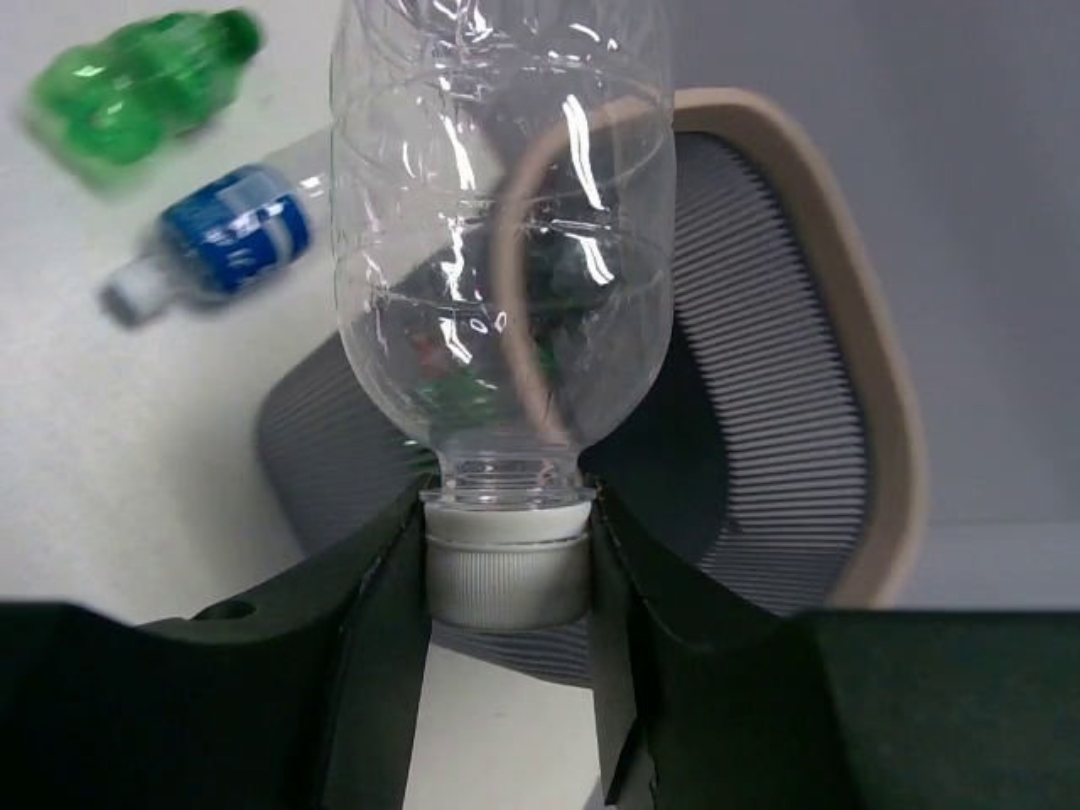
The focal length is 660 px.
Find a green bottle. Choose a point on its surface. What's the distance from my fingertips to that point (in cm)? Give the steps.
Where the fingertips would meet: pixel (512, 488), depth ≈ 14.9 cm
Green bottle: pixel (152, 83), depth ≈ 38.2 cm
Ahead = object depth - fingertip depth = 38.2 - 14.9 = 23.3 cm
Right of the fingertips ≈ -22.0 cm
Down from the fingertips ≈ -21.0 cm
Straight-line distance = √(ahead² + right² + down²) = √(23.3² + (-22.0)² + (-21.0)²) = 38.3 cm
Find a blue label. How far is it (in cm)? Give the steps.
Position in the image: (242, 226)
Edges: (191, 257), (295, 196)
Span in pixels = √((295 - 191)² + (257 - 196)²) = 121 px
True span ≈ 7.3 cm
Distance = focal length × true span / span in pixels = 660 × 7.3 / 121 = 39.8 cm
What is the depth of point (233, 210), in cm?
39.2
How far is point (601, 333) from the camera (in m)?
0.13
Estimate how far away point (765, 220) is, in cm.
36.1
